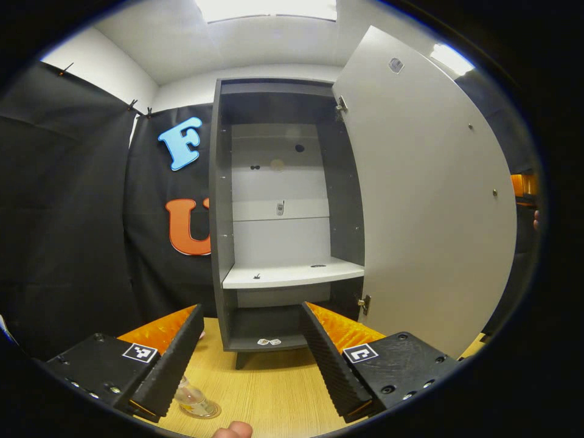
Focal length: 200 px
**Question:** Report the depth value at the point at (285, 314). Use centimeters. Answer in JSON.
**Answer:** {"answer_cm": 56.3}

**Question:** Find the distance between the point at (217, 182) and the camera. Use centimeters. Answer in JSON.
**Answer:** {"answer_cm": 38.6}

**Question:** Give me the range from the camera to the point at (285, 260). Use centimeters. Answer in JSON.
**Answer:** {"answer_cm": 65.2}

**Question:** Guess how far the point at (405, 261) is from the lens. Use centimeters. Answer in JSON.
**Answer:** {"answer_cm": 29.5}

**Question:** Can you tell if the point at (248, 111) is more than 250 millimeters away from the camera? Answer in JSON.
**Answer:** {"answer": true}

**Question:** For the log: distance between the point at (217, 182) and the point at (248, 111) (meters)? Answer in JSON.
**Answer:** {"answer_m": 0.364}

